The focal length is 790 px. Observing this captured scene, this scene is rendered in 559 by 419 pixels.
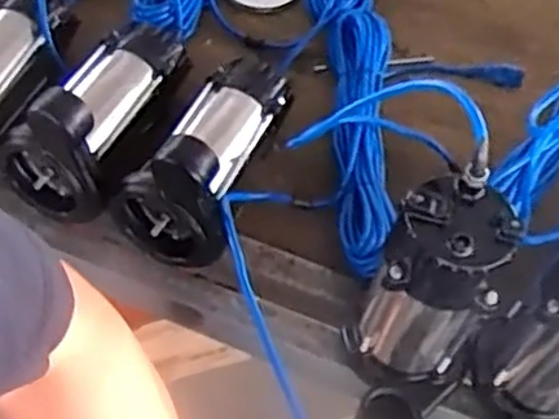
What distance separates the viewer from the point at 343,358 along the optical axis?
0.789 metres

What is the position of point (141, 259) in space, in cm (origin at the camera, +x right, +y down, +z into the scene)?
(-14.8, 5.3, 84.4)

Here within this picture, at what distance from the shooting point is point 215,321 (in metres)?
0.810

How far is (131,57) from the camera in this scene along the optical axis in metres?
0.896

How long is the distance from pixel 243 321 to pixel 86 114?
26.0 cm

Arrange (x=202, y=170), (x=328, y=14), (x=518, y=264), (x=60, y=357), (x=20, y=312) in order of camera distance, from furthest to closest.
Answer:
(x=328, y=14) → (x=518, y=264) → (x=202, y=170) → (x=60, y=357) → (x=20, y=312)

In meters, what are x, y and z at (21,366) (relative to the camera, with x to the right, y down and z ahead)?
(-0.126, 0.077, 0.382)

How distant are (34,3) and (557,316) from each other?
0.670 m

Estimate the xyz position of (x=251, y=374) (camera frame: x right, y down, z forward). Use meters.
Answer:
(-0.057, 0.336, 1.617)

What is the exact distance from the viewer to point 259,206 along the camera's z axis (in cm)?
88.1

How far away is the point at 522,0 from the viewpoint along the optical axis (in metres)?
1.135

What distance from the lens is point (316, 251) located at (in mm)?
873

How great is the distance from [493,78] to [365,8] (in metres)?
0.182

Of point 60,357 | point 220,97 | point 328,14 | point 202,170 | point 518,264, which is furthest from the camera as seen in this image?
point 328,14

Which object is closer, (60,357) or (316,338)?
(60,357)

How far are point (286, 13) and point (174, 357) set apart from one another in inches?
29.98

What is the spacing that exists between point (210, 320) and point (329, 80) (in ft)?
1.184

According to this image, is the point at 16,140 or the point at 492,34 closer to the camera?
the point at 16,140

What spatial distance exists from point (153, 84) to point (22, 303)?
1.718ft

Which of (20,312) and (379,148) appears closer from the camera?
(20,312)

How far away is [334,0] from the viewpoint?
102.4cm

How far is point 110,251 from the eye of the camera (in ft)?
2.747

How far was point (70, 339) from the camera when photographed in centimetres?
41.3
